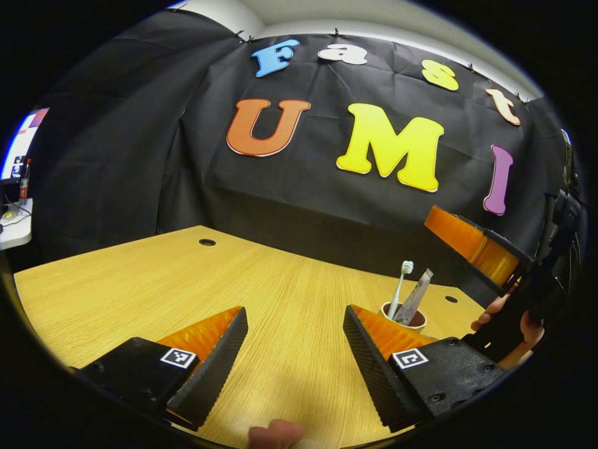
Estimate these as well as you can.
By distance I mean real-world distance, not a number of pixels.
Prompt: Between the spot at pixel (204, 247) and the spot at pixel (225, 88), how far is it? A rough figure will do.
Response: 716 millimeters.

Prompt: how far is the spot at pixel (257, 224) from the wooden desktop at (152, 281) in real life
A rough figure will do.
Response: 431 millimeters.

